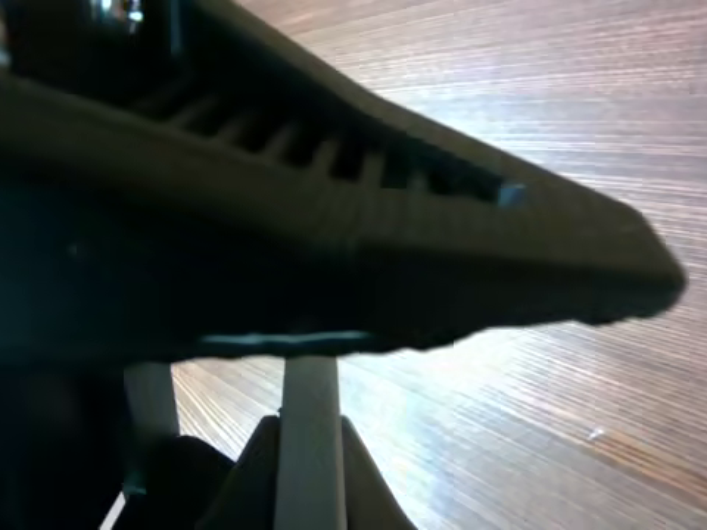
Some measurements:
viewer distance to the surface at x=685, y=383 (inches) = 9.9
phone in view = N
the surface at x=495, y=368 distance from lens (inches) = 12.1
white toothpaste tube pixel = no white toothpaste tube in view
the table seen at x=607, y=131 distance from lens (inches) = 11.7
